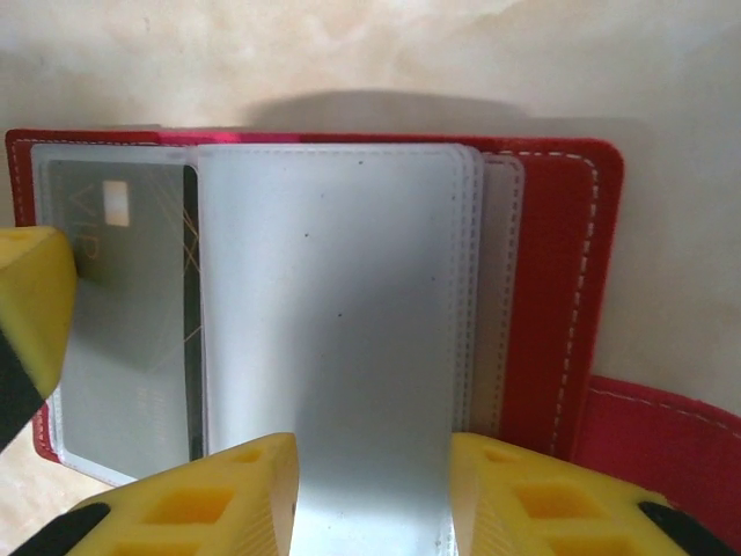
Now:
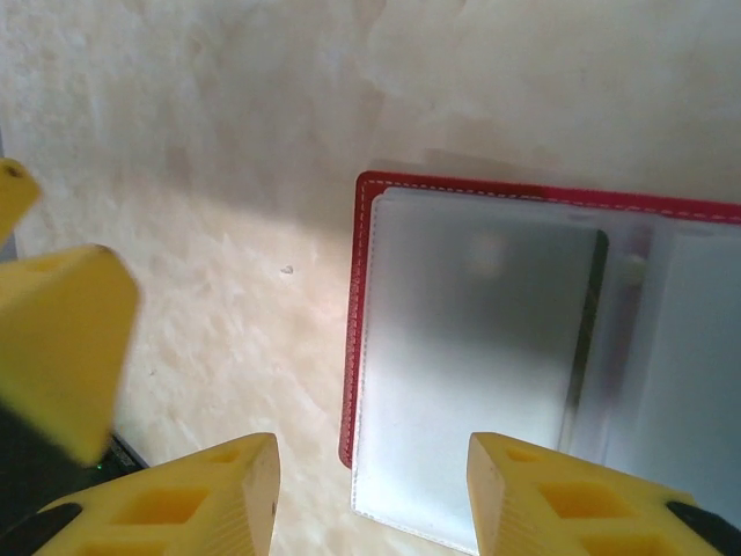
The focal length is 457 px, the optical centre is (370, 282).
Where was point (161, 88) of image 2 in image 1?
out of view
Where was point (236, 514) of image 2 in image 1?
on the gripper
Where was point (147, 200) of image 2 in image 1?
out of view
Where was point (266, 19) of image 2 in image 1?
out of view
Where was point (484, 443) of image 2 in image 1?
on the gripper
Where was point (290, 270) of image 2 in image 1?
out of view
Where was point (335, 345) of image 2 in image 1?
hidden
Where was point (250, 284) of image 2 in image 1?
out of view
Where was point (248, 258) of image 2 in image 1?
out of view
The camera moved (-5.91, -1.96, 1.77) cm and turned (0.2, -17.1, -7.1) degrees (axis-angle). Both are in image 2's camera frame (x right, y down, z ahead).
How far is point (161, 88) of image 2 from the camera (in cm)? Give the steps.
In image 1: out of view, so can't triangulate
Estimated depth ≈ 22.3 cm
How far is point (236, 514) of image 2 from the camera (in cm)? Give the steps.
In image 1: it moves with the camera, so can't triangulate
Estimated depth ≈ 6.9 cm
